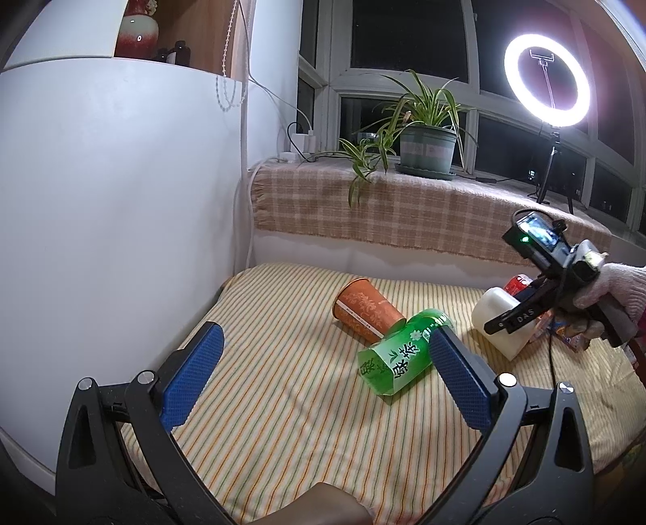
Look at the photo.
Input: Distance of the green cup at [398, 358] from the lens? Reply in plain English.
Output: Close to 22.4 cm.
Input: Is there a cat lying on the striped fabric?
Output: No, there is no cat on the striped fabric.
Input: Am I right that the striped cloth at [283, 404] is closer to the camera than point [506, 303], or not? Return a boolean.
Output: true
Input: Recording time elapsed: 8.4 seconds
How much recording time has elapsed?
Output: The elapsed recording time is 8.4 seconds.
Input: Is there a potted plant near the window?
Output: Yes, there is
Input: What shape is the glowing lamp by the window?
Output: A round ring
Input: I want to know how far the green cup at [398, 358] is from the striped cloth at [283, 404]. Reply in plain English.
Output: The distance is about 12.8 cm.
